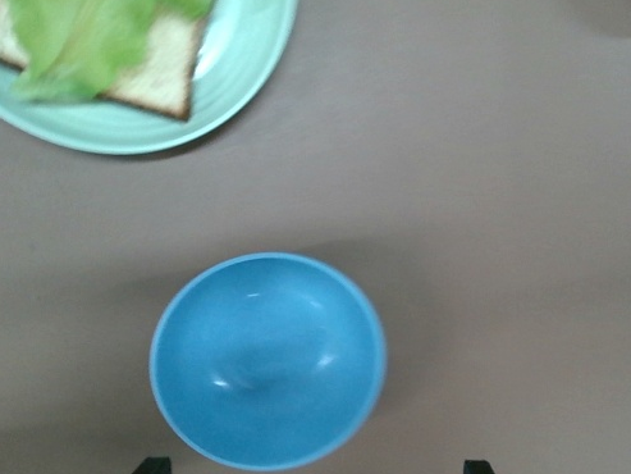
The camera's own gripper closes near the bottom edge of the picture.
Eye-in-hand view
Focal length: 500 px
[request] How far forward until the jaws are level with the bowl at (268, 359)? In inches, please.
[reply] 6.6 inches.
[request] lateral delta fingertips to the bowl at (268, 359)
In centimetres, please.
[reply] Left: 4.5 centimetres.
